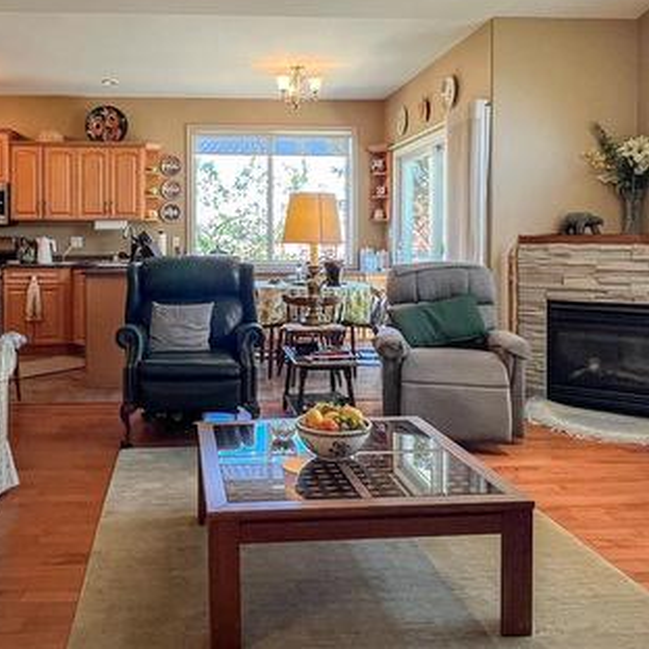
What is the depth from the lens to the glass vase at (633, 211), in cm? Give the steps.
Edges: (634, 189), (631, 234)
Actual size across the view ≈ 32.0 cm
Size in pixels = sqrt((634 - 631)^2 + (234 - 189)^2) = 45 px
Focal length ≈ 690 px
Depth = focal length * actual size / size in pixels = 690 * 32.0 / 45 = 490.7 cm
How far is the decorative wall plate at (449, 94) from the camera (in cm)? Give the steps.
Edges: (449, 75), (449, 109)
Actual size across the view ≈ 27.5 cm
Size in pixels = 109 - 75 = 34 px
Depth = focal length * actual size / size in pixels = 690 * 27.5 / 34 = 558.1 cm
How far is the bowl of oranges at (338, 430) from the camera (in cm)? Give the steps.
Edges: (296, 428), (371, 428)
Actual size across the view ≈ 25.2 cm
Size in pixels = 371 - 296 = 75 px
Depth = focal length * actual size / size in pixels = 690 * 25.2 / 75 = 231.8 cm
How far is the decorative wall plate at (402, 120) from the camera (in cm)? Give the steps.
Edges: (402, 106), (401, 137)
Actual size across the view ≈ 31.1 cm
Size in pixels = sqrt((402 - 401)^2 + (137 - 106)^2) = 31 px
Depth = focal length * actual size / size in pixels = 690 * 31.1 / 31 = 692.2 cm
